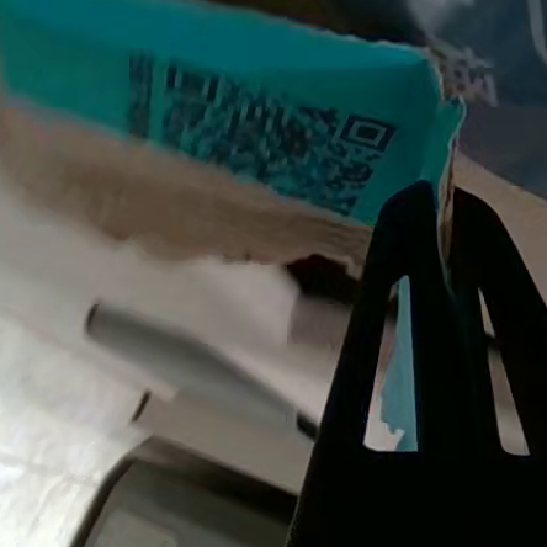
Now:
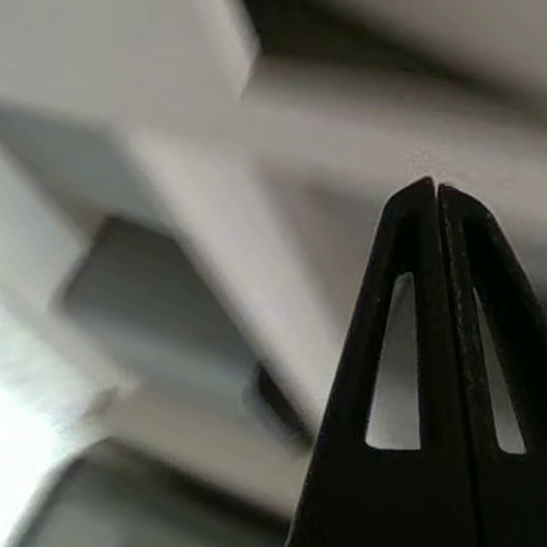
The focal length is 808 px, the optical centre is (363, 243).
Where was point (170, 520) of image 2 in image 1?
[222, 524]
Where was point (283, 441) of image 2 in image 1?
hidden
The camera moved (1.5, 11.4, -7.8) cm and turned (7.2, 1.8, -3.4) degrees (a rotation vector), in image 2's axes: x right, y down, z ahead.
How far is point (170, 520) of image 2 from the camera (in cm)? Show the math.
In image 1: (222, 524)
Lens distortion: small
Without the rotation = (222, 524) rotated by (-7.2, -1.8, 3.4) degrees = (167, 636)
Shift in y = 636 - 520 = 116 px
Pixels from centre = 636 - 243 = 393 px
Depth = (focal length · move down - pixels from centre · move ahead) / shift = (808 · 11.4 - 393 · (-7.8)) / 116 = (9211.2 - (-3065.4)) / 116 = 12276.6 / 116 = 105.8 cm
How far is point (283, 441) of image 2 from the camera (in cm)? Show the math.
In image 1: hidden, so can't triangulate
Estimated depth ≈ 103.4 cm
